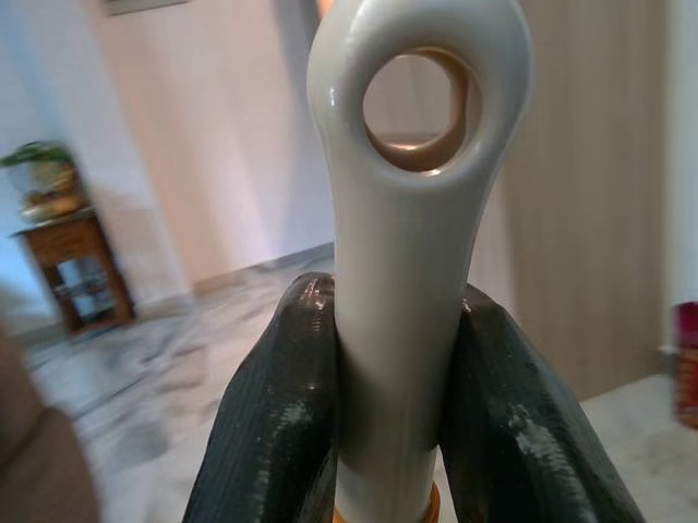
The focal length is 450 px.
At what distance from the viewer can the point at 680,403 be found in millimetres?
1017

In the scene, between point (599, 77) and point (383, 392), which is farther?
point (599, 77)

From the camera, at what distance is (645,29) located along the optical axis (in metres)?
0.912

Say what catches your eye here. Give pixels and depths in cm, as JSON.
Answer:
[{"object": "dustpan handle", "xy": [409, 218], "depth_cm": 6.0}]

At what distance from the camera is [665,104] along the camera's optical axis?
3.171 feet

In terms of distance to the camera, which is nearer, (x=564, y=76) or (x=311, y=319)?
(x=311, y=319)

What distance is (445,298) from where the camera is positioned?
66 millimetres

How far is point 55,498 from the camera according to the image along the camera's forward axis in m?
0.885

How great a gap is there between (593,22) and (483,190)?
1050 mm

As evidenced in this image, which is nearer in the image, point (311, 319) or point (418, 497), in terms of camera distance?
point (311, 319)

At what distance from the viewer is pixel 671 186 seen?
101.8 cm

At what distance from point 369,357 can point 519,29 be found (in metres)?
0.059

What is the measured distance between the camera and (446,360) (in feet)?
0.238

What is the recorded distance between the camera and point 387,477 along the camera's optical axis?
8.1 centimetres

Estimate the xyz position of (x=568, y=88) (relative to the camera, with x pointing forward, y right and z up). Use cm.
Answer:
(90.5, 44.0, 35.0)

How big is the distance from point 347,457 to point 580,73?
3.396ft

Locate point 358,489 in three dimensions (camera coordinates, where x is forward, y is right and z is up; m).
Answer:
(0.083, 0.001, -0.043)

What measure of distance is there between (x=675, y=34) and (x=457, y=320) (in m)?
1.171
